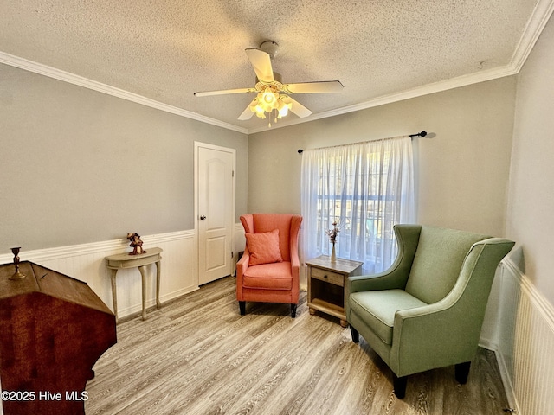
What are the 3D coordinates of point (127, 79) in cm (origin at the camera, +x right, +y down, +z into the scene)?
(-140, -121, 217)

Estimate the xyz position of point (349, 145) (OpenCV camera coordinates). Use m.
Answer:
(0.85, -0.73, 2.72)

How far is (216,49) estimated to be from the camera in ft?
5.57

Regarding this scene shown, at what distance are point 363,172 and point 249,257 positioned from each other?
166 cm

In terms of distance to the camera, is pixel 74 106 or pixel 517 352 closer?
pixel 517 352

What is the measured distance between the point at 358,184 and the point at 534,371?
188cm

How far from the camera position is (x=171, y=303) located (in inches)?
111

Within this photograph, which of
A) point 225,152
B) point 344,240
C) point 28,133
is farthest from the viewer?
point 225,152

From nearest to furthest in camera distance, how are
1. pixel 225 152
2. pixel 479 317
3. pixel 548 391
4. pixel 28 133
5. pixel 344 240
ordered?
pixel 548 391 < pixel 479 317 < pixel 28 133 < pixel 344 240 < pixel 225 152

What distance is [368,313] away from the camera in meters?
1.72

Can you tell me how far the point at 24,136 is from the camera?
6.20ft

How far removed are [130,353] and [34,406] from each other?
109 cm

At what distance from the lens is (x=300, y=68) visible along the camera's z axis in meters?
1.94

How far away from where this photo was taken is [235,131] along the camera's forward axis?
3623mm

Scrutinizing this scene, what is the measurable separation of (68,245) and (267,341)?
6.64ft

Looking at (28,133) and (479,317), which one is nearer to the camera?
(479,317)

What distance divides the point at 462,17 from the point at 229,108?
2.25 metres

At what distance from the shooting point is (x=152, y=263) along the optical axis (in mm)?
2602

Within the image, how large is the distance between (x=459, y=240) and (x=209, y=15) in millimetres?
2319

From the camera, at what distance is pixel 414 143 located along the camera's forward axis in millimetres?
2332

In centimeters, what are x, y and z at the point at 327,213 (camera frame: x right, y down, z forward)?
(64, 8, 293)

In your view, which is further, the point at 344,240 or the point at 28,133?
the point at 344,240

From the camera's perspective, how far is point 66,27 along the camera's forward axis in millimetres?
1494
